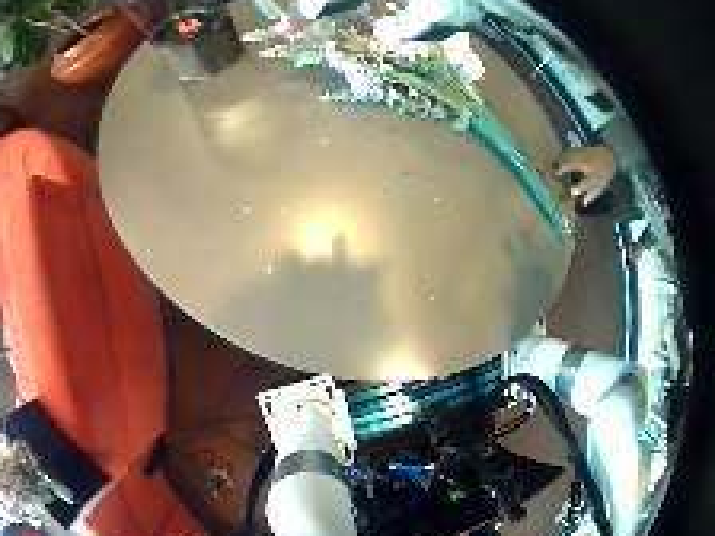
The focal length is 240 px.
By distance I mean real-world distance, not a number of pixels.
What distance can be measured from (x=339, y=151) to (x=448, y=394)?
42.0 cm

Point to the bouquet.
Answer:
(359, 62)

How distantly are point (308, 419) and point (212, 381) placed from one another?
0.864m

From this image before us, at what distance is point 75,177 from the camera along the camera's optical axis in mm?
443

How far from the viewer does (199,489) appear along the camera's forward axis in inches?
29.34

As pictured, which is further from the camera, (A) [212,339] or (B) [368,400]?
(A) [212,339]

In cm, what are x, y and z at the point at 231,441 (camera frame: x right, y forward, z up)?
(-57.2, 84.4, -85.0)

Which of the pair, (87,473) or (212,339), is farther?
(212,339)

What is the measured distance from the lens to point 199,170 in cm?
27.6

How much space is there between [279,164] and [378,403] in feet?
1.279

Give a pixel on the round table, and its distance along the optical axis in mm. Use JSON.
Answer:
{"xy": [327, 237], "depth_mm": 304}

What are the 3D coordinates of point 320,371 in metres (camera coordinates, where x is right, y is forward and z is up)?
(-0.042, 0.287, -0.131)

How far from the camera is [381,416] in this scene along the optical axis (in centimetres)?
37.1

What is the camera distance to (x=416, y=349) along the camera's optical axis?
0.318 meters

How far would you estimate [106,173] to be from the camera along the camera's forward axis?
24.1cm

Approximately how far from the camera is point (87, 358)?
348 mm

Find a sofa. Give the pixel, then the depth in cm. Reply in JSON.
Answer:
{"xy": [55, 269], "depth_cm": 31.8}

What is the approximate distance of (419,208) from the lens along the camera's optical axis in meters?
0.335

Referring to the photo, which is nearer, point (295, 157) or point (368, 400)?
point (295, 157)

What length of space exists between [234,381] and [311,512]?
962 mm
